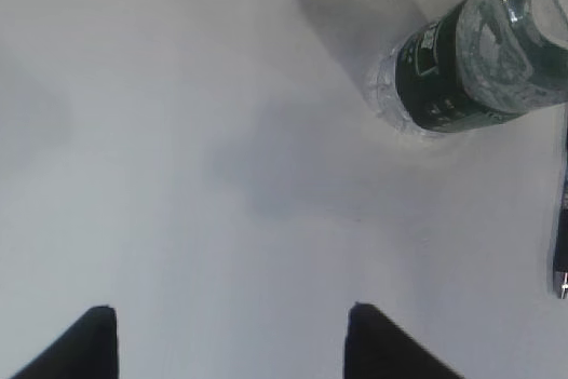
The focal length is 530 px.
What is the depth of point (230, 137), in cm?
28.3
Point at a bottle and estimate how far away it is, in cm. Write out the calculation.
Position in the image: (485, 65)
Edge pixels: (458, 4), (498, 123)
Size in the image = √((498 − 458)² + (123 − 4)²) = 126 px
True size ≈ 5.4 cm
Distance = focal length × true size ÷ size in the image = 530 × 5.4 ÷ 126 = 22.7 cm
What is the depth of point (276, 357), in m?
0.285
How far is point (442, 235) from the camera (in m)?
0.303
